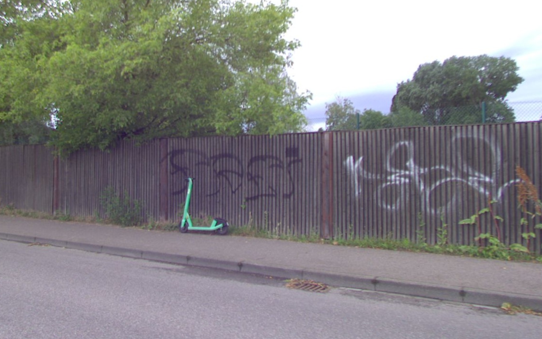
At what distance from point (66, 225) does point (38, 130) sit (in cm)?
4428

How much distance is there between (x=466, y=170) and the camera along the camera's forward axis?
8.46 meters

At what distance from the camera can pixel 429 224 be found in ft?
28.4

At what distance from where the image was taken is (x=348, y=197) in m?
9.24

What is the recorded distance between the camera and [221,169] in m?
10.5

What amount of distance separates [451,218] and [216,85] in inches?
218

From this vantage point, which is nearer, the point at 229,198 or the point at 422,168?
the point at 422,168

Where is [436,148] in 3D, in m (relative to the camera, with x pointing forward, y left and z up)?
(8.60, -2.74, 0.35)

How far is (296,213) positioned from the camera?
9.72 m

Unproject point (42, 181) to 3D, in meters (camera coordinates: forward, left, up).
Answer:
(13.16, 6.63, -0.37)

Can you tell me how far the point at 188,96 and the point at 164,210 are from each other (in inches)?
112

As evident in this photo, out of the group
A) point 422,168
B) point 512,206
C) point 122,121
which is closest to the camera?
point 512,206

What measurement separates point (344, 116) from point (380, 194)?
6.20 m

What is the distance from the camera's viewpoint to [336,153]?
9.32 meters

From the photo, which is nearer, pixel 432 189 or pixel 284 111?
pixel 432 189

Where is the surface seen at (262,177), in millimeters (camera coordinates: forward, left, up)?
(10025, 196, -167)

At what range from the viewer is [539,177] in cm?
800

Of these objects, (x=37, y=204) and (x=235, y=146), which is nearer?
(x=235, y=146)

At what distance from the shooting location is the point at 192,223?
10.1m

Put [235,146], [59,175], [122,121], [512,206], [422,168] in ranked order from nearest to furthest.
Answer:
1. [512,206]
2. [422,168]
3. [122,121]
4. [235,146]
5. [59,175]

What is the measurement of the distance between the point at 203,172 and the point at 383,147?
390 centimetres

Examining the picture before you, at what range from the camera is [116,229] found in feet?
35.0

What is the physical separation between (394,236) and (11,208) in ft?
36.4
